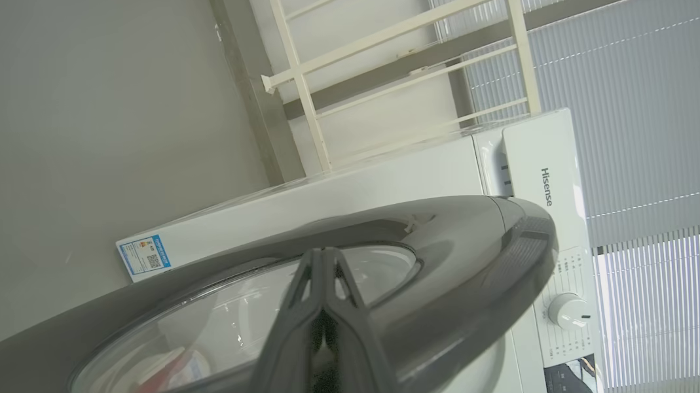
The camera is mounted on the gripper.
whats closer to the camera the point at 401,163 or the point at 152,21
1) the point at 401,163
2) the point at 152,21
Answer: 1) the point at 401,163
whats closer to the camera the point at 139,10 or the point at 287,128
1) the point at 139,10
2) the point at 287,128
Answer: 1) the point at 139,10
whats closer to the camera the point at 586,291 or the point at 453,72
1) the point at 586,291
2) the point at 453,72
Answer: 1) the point at 586,291
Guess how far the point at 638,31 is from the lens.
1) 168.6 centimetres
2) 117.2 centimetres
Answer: 2) 117.2 centimetres
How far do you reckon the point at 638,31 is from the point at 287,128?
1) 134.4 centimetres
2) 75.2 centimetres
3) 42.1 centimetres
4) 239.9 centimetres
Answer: 1) 134.4 centimetres
